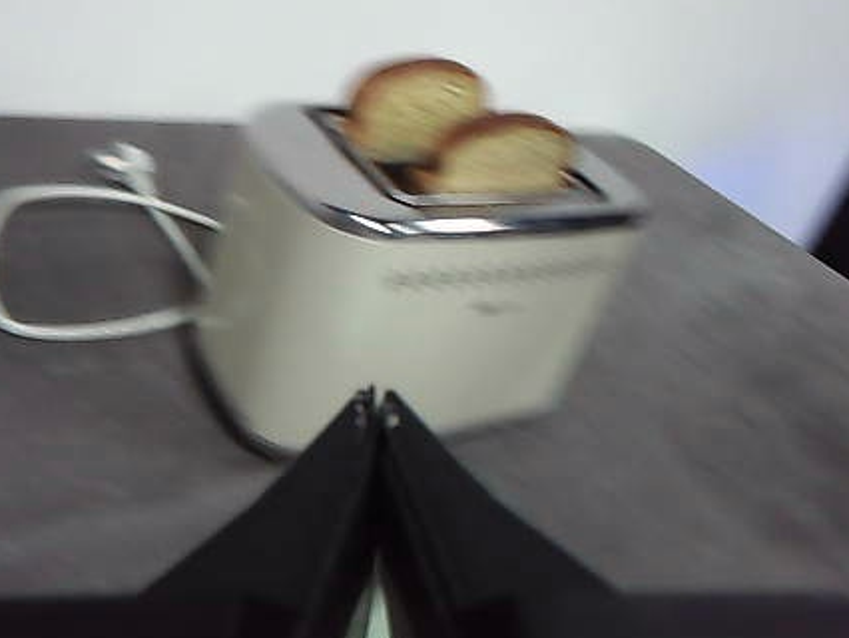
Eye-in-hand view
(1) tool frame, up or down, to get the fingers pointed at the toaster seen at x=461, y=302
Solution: Down
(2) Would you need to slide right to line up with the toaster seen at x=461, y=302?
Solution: Yes
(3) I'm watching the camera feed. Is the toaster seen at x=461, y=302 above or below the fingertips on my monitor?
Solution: Above
